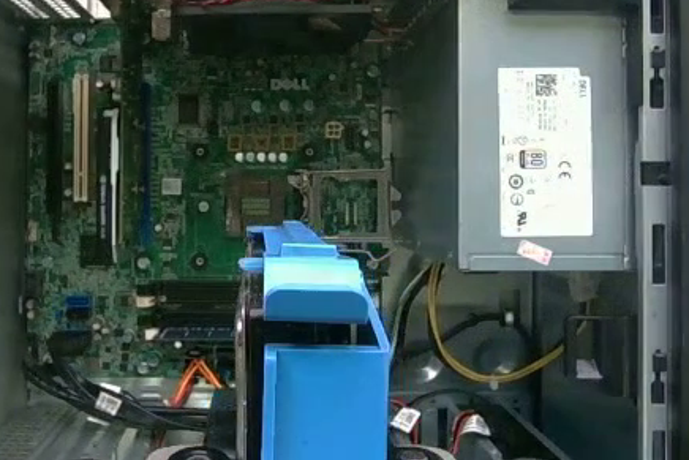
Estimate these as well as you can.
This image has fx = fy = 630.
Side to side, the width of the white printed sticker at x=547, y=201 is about 4.2 cm.
